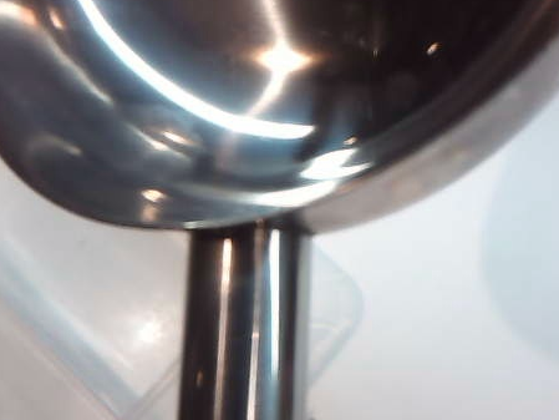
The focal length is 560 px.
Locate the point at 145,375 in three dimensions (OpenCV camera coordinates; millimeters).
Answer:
(-84, 103, 356)

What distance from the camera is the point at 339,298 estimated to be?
0.343 m

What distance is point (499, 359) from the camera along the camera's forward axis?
31.7 centimetres

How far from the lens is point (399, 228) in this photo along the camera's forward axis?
0.346m

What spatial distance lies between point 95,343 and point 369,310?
17.6cm

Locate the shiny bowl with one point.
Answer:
(269, 60)

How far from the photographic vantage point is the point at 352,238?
350mm

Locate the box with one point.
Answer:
[45, 334]

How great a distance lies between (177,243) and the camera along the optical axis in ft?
1.225

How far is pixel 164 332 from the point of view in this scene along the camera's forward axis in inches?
14.20

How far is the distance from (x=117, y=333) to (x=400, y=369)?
0.179m

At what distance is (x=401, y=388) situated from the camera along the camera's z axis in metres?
0.323

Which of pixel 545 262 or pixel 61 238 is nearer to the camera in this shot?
pixel 545 262

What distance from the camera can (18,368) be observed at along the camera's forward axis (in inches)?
14.72

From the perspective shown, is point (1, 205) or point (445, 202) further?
point (1, 205)

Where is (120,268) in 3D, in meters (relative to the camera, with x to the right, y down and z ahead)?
(-0.105, 0.039, 0.378)

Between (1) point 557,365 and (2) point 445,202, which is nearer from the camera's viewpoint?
(1) point 557,365

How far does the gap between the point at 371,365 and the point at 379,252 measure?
0.068 meters

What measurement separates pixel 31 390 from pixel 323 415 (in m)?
0.188
